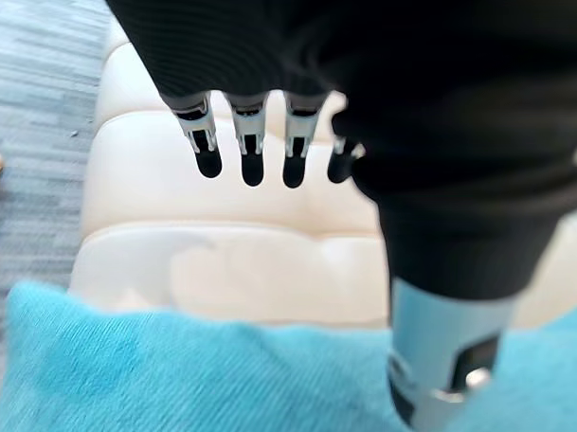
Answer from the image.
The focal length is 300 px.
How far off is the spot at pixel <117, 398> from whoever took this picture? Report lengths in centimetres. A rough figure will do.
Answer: Approximately 10 centimetres.
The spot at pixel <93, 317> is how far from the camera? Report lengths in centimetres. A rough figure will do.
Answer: Approximately 12 centimetres.
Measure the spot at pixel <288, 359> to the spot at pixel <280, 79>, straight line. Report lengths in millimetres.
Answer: Approximately 100 millimetres.
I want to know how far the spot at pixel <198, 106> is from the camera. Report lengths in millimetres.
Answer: Approximately 132 millimetres.
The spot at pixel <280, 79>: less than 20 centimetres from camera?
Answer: Yep.
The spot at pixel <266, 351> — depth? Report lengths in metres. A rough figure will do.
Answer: Approximately 0.12 metres.
